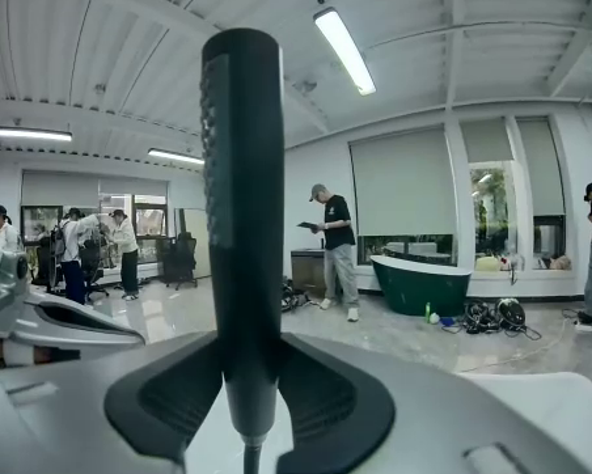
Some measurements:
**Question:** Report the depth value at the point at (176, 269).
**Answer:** About 138 in.

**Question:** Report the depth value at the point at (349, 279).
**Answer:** About 93 in.

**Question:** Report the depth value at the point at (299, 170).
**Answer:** About 142 in.

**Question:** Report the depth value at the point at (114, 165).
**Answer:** About 122 in.

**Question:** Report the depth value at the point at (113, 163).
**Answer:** About 120 in.

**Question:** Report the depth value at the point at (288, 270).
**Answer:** About 148 in.

